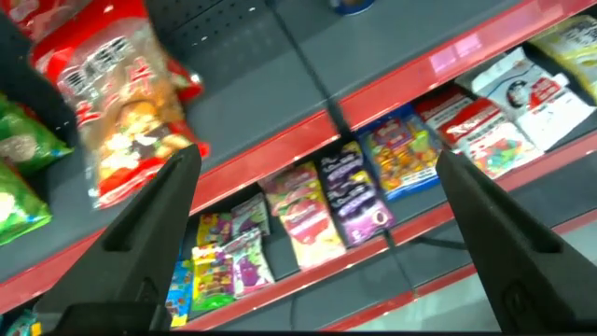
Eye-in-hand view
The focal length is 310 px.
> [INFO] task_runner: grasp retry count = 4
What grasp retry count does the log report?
4 retries
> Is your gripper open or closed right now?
It is open.
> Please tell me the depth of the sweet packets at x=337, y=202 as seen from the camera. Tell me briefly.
Somewhere near 0.739 meters.
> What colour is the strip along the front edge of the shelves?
The strip along the shelf edges is red.
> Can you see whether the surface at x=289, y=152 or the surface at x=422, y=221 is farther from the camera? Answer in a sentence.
The surface at x=422, y=221, it's more distant.
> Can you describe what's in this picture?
My wrist or gripper camera is looking at a tilted view of store-style shelves holding colourful snack and candy packets, with dark gripper fingers at the lower left and right.
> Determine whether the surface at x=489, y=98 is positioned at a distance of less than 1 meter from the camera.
Yes
